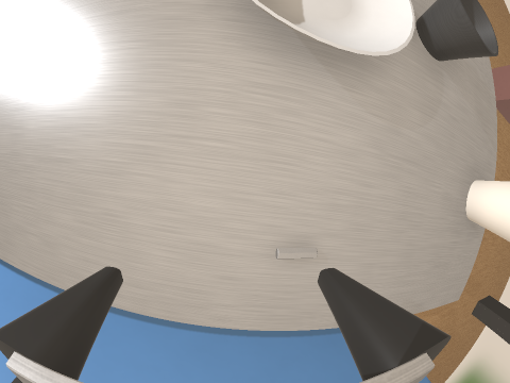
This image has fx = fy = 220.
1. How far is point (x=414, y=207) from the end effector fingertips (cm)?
approximately 21.0 cm
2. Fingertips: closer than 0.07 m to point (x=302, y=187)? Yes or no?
no
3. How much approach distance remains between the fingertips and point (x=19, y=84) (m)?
approximately 0.106 m
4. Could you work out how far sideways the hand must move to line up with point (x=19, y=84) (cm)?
21.6 cm to the left
